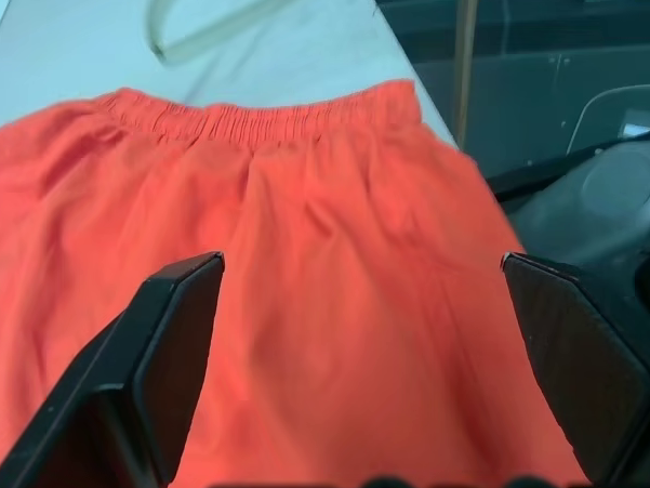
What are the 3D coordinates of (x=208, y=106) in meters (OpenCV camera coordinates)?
(-0.081, -0.096, 0.295)

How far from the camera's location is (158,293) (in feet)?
0.248

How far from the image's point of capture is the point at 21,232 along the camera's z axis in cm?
25.7

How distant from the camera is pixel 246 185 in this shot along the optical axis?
9.68 inches

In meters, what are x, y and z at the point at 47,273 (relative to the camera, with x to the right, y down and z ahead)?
(-0.154, 0.016, 0.232)

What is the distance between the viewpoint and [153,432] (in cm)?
6.5

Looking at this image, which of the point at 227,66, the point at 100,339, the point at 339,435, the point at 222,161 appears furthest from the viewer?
the point at 227,66

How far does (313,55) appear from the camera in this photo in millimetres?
330

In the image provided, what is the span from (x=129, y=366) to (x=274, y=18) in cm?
38.1

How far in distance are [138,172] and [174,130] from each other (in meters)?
0.040

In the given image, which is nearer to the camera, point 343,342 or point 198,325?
point 198,325

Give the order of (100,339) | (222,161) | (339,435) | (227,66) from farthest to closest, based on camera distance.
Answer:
(227,66)
(222,161)
(339,435)
(100,339)

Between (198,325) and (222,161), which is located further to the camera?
(222,161)

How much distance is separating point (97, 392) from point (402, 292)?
0.149 metres

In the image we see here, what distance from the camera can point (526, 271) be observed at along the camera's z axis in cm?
9.5

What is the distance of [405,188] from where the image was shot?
0.717 feet

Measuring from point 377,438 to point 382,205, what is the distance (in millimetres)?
111

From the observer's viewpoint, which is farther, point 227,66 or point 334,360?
point 227,66

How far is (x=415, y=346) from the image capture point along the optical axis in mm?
177

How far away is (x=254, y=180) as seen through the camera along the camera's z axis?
0.241 metres

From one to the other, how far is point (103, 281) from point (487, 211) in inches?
7.93

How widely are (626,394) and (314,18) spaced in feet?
1.209

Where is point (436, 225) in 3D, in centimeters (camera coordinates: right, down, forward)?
(5.4, -0.9, 20.6)
